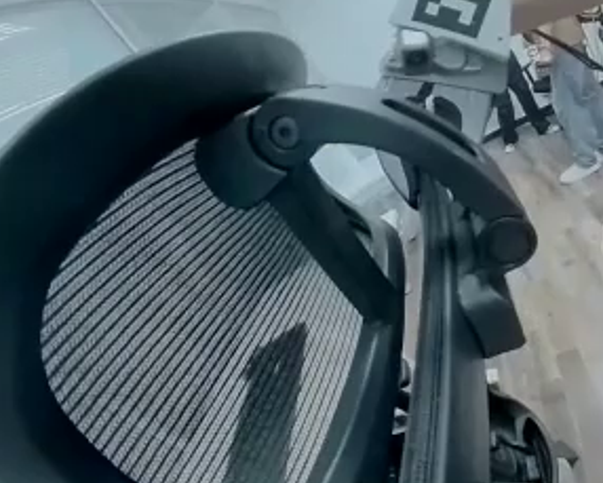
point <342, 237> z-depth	23 cm
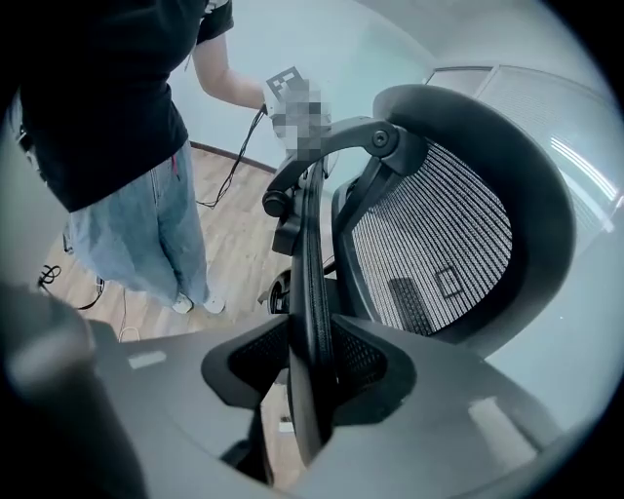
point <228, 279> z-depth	96 cm
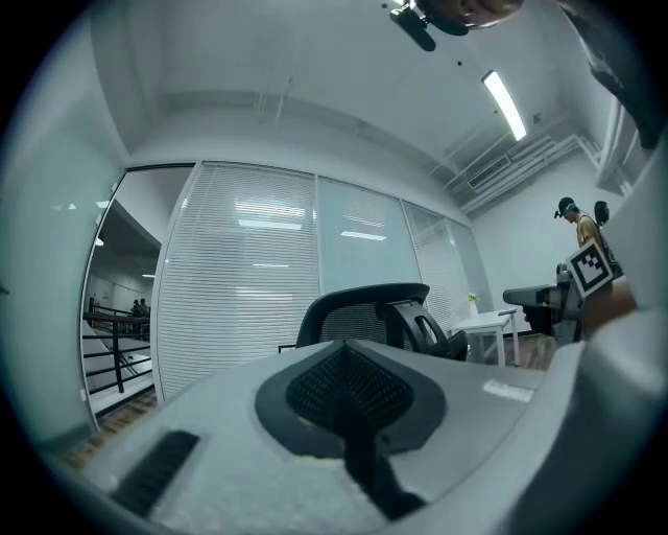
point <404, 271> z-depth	147 cm
